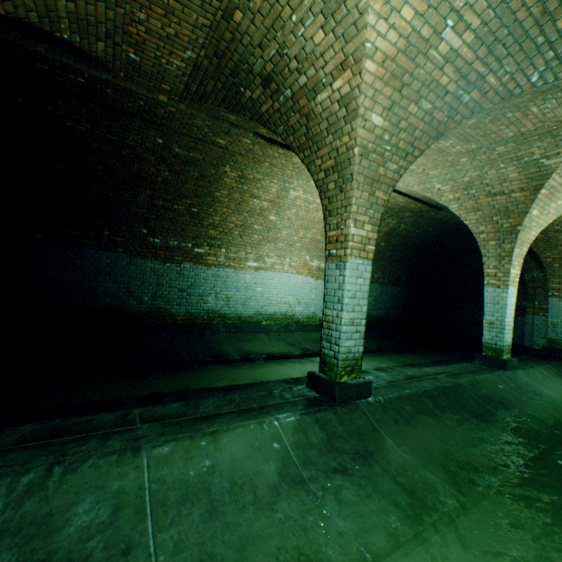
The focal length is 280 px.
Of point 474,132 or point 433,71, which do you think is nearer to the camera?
point 433,71

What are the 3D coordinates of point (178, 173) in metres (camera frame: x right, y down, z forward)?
(-2.38, -2.51, 6.55)

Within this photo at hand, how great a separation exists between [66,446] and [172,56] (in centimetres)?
462

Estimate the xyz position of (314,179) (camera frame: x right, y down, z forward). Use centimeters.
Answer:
(50, -149, 412)

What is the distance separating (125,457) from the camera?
217cm

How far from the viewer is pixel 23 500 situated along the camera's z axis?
5.81ft

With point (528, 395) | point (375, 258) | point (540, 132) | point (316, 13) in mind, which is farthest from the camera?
point (375, 258)

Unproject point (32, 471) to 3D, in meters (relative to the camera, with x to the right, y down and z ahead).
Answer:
(-1.69, 1.30, 1.91)

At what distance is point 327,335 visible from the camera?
12.9ft

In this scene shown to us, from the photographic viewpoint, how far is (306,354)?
783cm

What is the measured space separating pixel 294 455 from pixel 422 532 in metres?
1.12

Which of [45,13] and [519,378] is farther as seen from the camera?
[519,378]

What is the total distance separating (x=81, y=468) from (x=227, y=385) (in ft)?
9.43

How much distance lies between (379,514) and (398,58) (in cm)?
423

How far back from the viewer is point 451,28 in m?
2.79

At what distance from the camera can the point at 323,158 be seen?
384 cm

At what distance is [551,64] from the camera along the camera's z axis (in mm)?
3293

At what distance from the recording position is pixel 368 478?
2.62 meters

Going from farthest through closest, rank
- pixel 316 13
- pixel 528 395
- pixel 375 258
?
pixel 375 258
pixel 528 395
pixel 316 13

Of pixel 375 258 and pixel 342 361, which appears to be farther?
pixel 375 258

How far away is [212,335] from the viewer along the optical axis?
7613mm

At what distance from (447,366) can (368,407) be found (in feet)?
11.6

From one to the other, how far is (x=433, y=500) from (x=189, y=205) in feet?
23.2
